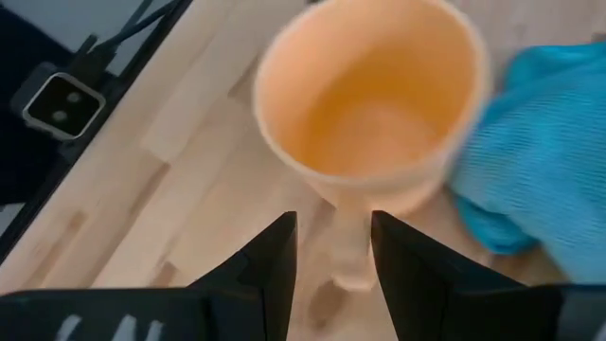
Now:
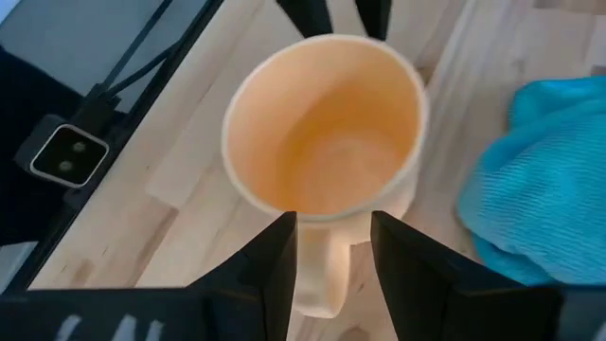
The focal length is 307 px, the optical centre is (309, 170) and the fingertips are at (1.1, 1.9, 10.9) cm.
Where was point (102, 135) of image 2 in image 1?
[98, 88]
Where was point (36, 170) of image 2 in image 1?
[30, 116]
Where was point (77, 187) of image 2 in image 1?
[72, 138]
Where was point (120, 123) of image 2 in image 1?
[117, 76]
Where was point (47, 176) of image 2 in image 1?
[42, 125]
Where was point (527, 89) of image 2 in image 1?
[525, 54]
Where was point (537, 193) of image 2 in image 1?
[519, 150]
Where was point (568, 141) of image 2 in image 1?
[555, 100]
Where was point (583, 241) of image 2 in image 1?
[559, 196]
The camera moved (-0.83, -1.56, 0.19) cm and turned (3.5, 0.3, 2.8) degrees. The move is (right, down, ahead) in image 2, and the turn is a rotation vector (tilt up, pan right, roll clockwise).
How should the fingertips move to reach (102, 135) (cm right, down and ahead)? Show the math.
In image 1: (98, 88)
Lens distortion: small, but the parallax is too slight for a reliable depth
Estimated depth ≈ 26.4 cm
Right of the camera ≈ -18.0 cm
Down from the camera ≈ -3.0 cm
From the fingertips = (right, down, depth) - fingertips = (-18.0, -3.0, 26.4) - (1.1, 1.9, 10.9) = (-19.1, -4.9, 15.5) cm
Would closing now pinch that exact spot? no
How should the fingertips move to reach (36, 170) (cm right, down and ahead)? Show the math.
In image 1: (30, 116)
Lens distortion: small
Without the rotation = (30, 116) rotated by (-3.5, -0.3, -2.8) degrees = (27, 149)
Parallax in y = 149 - 170 = -21 px
Pixels from centre = 149 - 170 = -21 px
Depth = (focal length * move down - pixels from centre * move ahead) / parallax = (307 * (-1.56) - (-21) * 0.19) / (-21) = (-478.92 - (-3.99)) / (-21) = -474.93 / (-21) = 22.6 cm
Right of the camera ≈ -20.5 cm
Down from the camera ≈ 0.0 cm
From the fingertips = (right, down, depth) - fingertips = (-20.5, 0.0, 22.6) - (1.1, 1.9, 10.9) = (-21.6, -1.9, 11.7) cm
Would closing now pinch that exact spot? no
